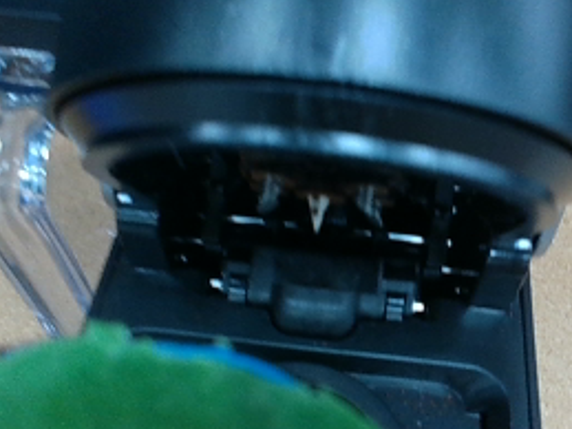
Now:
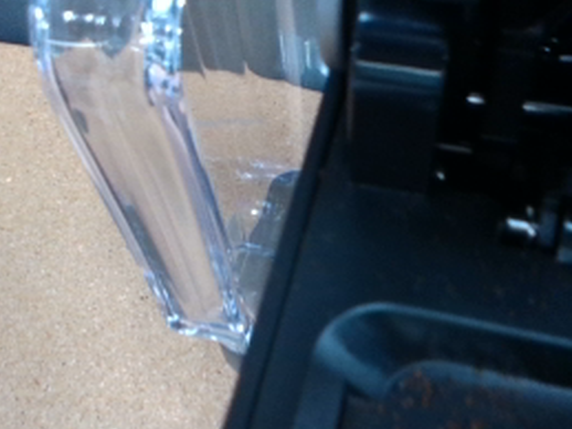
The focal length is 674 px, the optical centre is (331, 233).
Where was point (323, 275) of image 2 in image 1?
[112, 315]
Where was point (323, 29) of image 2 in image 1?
[106, 195]
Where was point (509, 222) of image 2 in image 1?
[210, 281]
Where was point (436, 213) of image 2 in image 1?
[172, 279]
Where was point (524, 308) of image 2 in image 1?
[208, 324]
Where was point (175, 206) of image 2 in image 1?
[49, 271]
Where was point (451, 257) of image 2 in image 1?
[177, 302]
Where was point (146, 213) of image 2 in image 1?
[31, 275]
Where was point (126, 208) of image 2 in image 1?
[17, 273]
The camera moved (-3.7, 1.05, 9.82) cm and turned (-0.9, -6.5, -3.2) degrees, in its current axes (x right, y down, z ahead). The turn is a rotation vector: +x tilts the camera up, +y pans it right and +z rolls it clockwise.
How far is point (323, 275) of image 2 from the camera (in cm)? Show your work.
Same point in image 1: (112, 315)
Lens distortion: small
With the camera's turn undone = (112, 315) rotated by (0.9, 6.5, 3.2) degrees = (190, 292)
Shift in x = 190 − 323 = -133 px
Pixels from centre = 190 − 331 = -141 px
Depth = (focal length × move right − pixels from centre × move ahead) ÷ shift = (674 × (-3.7) − (-141) × 9.82) ÷ (-133) = (-2493.8 − (-1384.62)) ÷ (-133) = -1109.18 ÷ (-133) = 8.3 cm
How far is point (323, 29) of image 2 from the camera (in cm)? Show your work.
Same point in image 1: (106, 195)
Lens distortion: small
With the camera's turn undone = (106, 195) rotated by (0.9, 6.5, 3.2) degrees = (191, 176)
Shift in y = 176 − 29 = 147 px
Pixels from centre = 176 − 233 = -57 px
Depth = (focal length × move down − pixels from centre × move ahead) ÷ shift = (674 × 1.05 − (-57) × 9.82) ÷ 147 = (707.7 − (-559.74)) ÷ 147 = 1267.44 ÷ 147 = 8.6 cm
